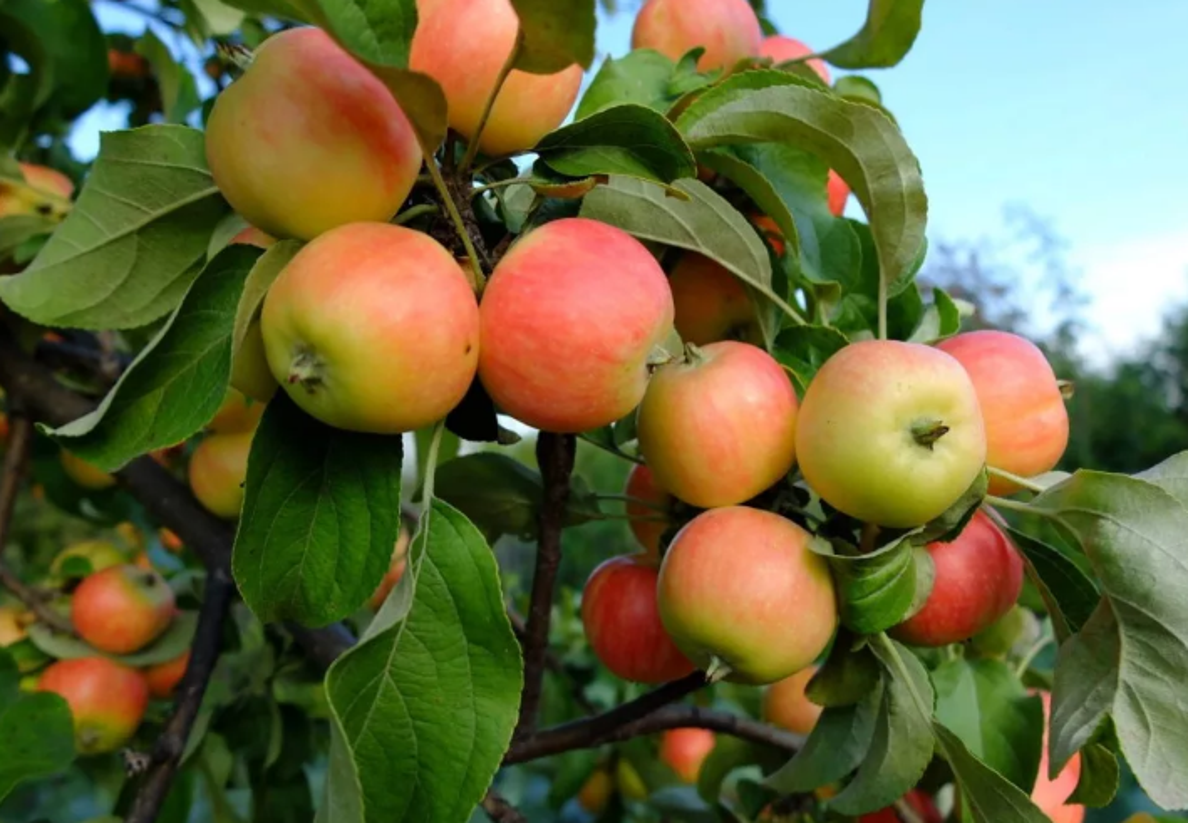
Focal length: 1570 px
From where the picture was taken, the ripe apple @ (x=310, y=139) is about 39.6 cm away.
The spot at (x=493, y=367) appears at a camera distance of 41.1 cm.
Going straight from the ripe apple @ (x=310, y=139) to the green leaf @ (x=831, y=143) covers 15.6 cm.
Depth comparison of the spot at (x=444, y=346) and the spot at (x=843, y=138): the farther is the spot at (x=843, y=138).
Between the spot at (x=843, y=138) and the spot at (x=252, y=577), the distance is 21.1 cm.
From the spot at (x=493, y=367) to the spot at (x=444, y=346) it is 2.1 cm.
Relative to the camera, the green leaf @ (x=831, y=143) sits at a depth of 46.1 cm.
